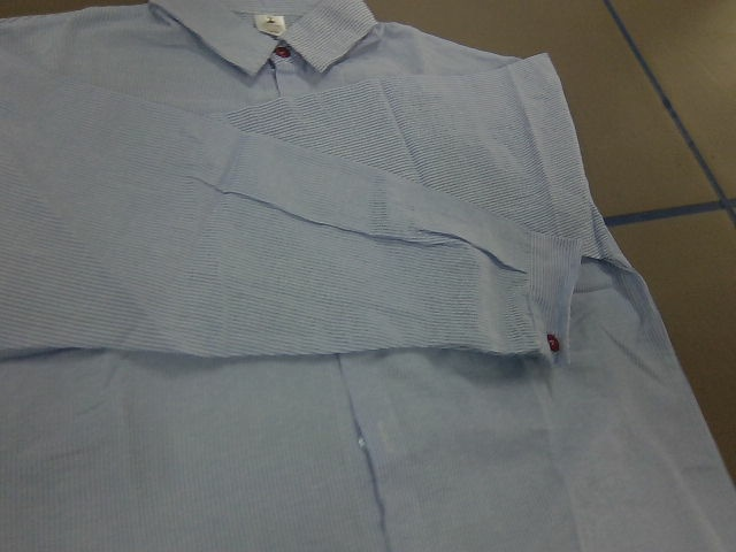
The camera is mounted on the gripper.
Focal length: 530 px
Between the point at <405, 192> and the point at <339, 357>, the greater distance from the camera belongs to the point at <405, 192>.
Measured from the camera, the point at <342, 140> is 16.0 inches away.
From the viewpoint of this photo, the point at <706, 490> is 15.0 inches away.
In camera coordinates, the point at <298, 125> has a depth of 15.9 inches.
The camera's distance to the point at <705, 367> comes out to 16.9 inches.
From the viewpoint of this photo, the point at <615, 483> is 14.1 inches away.
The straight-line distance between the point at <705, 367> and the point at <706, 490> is 3.9 inches.
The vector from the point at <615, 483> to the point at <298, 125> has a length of 13.3 inches.
